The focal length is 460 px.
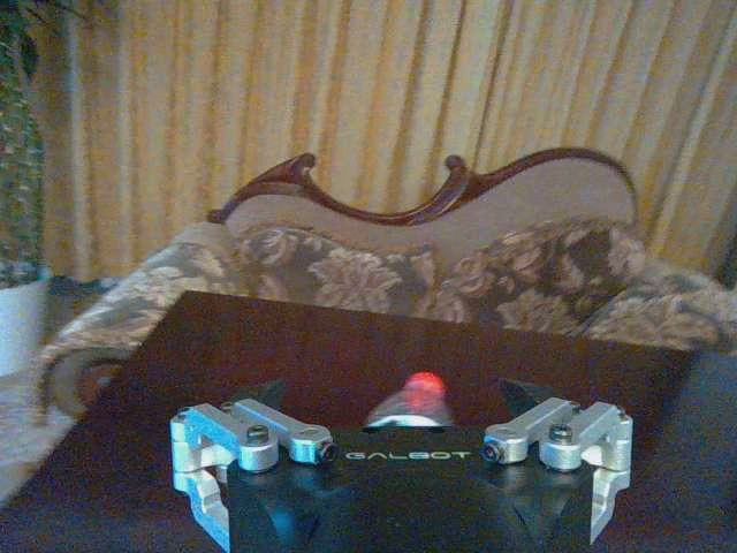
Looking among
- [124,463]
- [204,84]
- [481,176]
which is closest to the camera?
[124,463]

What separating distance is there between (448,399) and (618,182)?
169.4cm

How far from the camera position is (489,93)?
2.155 meters

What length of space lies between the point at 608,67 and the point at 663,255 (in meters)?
1.048

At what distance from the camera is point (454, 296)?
62.74 inches

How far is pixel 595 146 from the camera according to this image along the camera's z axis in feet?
7.473

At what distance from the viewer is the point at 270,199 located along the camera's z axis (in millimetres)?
1673

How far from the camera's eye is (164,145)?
211.6 cm

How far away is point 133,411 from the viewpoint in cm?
37.1

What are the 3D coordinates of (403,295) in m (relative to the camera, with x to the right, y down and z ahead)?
(0.116, 0.049, 1.583)

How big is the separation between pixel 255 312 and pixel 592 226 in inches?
54.25

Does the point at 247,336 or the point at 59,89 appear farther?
the point at 59,89

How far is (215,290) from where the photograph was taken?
124.4 cm

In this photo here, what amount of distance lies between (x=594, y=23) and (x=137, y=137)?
7.179 ft

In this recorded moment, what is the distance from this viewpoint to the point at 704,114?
7.370 feet

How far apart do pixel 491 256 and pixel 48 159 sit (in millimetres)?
2007

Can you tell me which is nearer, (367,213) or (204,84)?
(367,213)

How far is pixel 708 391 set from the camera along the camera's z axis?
558 millimetres

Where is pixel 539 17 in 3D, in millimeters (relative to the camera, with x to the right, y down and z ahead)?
(778, -1213, 2068)

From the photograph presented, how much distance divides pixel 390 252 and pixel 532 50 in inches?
51.05

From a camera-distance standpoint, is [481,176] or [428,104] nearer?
[481,176]

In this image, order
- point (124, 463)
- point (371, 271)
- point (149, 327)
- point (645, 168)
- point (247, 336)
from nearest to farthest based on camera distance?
point (124, 463)
point (247, 336)
point (149, 327)
point (371, 271)
point (645, 168)

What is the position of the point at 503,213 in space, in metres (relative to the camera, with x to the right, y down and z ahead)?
(0.515, -0.261, 1.746)
